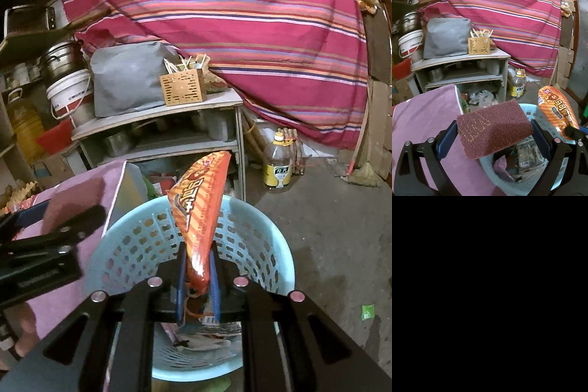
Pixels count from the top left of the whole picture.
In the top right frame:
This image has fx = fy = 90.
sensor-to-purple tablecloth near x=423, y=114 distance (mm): 257
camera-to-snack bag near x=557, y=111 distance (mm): 132
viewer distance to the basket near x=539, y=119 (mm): 270
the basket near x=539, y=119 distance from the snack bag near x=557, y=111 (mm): 152
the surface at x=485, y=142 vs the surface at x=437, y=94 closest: surface at x=485, y=142
